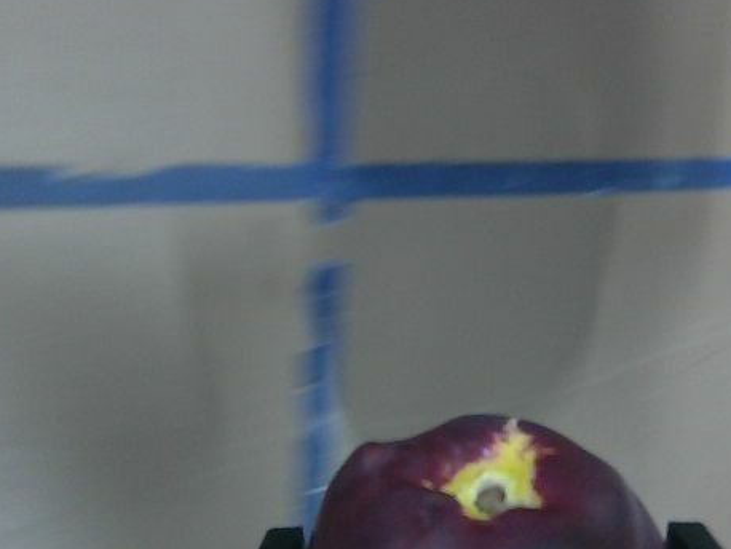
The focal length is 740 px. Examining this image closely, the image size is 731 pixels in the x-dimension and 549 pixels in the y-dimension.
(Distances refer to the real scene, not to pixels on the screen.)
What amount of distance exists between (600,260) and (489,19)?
8.0cm

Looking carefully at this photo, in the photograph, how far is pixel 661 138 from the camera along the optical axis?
0.708ft

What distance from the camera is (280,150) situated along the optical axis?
19.4 cm

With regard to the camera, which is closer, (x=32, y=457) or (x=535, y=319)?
(x=32, y=457)

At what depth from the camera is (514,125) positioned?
205mm

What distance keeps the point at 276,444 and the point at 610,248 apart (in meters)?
0.12

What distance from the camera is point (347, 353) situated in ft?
0.70

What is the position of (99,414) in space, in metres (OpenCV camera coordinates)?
(-0.071, 0.037, 0.204)

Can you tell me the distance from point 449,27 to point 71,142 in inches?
3.87

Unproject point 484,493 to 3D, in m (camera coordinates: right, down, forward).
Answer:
(0.021, 0.039, 0.130)

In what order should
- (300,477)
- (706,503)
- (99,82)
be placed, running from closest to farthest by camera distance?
1. (99,82)
2. (300,477)
3. (706,503)

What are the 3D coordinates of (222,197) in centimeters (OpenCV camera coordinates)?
(-3.6, -2.0, 19.4)

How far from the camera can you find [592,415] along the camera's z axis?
239mm

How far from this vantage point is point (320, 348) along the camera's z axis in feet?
0.69

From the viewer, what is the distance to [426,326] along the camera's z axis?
217 millimetres

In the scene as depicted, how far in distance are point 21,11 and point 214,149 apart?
1.99 inches

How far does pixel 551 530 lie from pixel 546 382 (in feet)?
0.35

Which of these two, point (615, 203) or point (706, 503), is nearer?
point (615, 203)

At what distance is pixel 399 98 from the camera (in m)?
0.20

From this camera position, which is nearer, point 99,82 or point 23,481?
point 99,82

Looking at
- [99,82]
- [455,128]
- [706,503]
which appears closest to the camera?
[99,82]

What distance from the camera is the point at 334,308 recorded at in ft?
0.69

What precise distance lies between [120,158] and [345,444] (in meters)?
0.10
